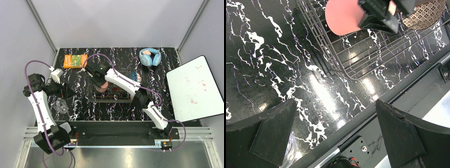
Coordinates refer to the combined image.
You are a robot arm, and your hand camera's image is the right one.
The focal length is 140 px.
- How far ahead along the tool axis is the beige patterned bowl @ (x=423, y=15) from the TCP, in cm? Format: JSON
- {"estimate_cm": 35.7}
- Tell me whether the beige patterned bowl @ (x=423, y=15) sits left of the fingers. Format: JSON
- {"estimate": false}
